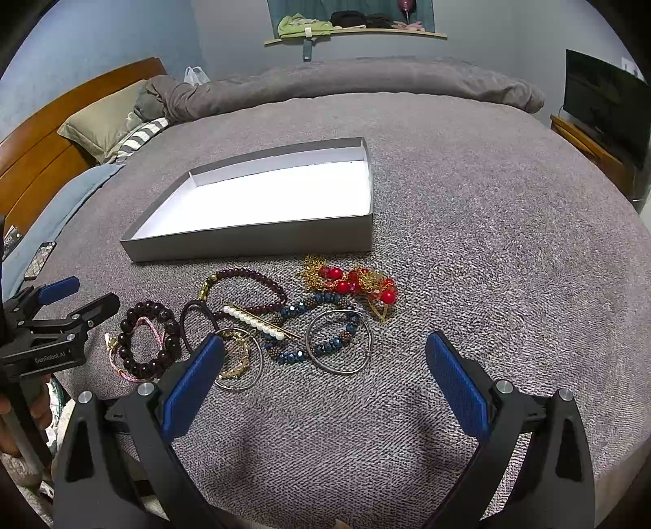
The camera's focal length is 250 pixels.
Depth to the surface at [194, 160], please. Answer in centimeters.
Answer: Around 48.2 cm
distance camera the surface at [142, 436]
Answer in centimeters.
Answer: Around 4.3 cm
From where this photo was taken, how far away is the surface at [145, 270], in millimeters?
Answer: Around 233 mm
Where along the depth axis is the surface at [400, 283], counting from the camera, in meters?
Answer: Around 0.181 m
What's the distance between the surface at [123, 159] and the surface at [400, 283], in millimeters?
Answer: Around 1175 mm
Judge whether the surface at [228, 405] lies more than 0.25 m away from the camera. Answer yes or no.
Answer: No
